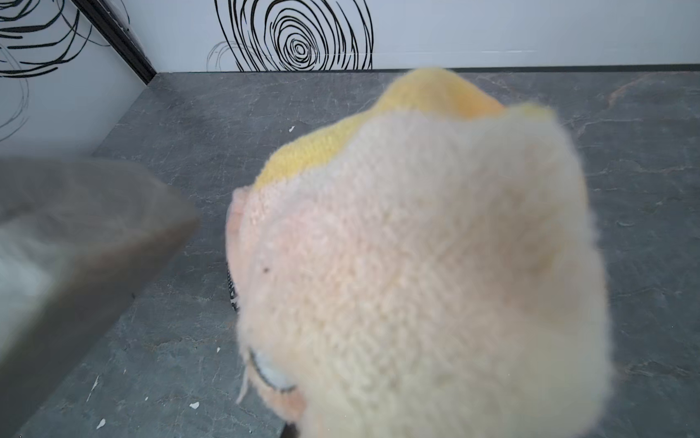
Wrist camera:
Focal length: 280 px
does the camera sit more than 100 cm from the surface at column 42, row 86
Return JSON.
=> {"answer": false}
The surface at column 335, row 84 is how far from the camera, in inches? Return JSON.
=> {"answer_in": 19.8}
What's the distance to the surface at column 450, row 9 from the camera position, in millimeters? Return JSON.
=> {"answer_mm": 422}
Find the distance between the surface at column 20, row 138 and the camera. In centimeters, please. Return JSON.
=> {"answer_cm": 51.1}
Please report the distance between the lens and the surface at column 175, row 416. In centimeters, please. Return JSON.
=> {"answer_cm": 29.3}
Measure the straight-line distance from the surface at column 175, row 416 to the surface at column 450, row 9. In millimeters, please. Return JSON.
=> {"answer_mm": 611}
